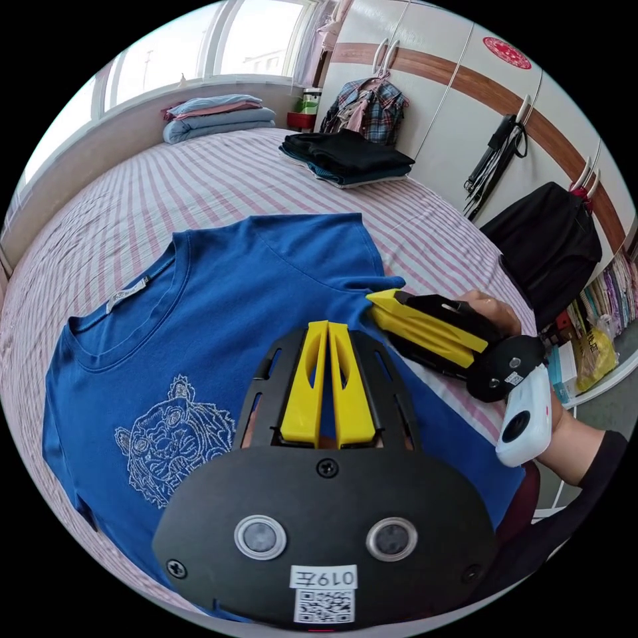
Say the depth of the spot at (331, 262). ~11.0 inches.
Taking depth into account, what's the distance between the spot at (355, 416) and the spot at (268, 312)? ~7.3 inches.
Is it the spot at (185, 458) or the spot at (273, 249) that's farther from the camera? The spot at (273, 249).
